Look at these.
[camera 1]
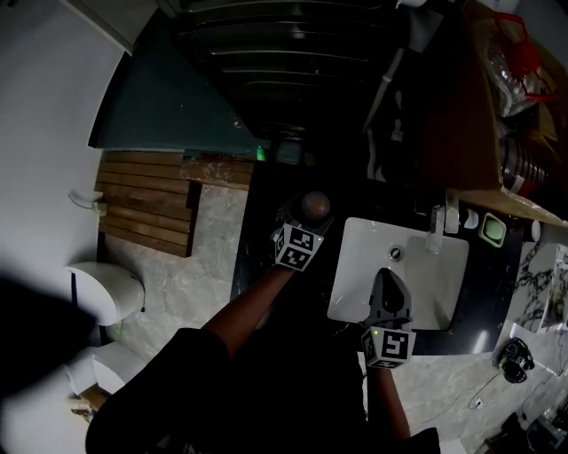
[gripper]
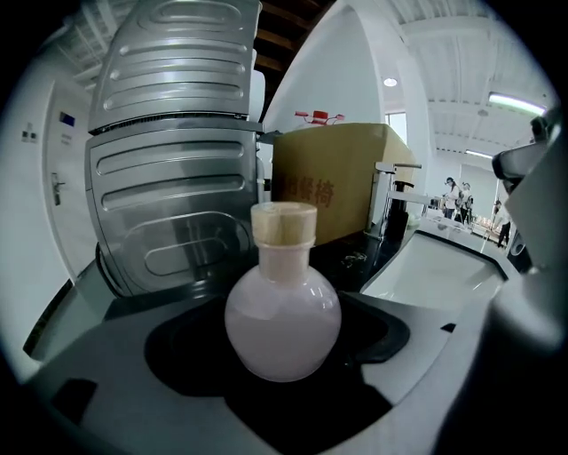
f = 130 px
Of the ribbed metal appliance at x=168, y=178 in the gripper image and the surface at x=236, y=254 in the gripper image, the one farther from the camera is the surface at x=236, y=254 in the gripper image.
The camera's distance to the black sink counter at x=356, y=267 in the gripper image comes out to 183 millimeters.
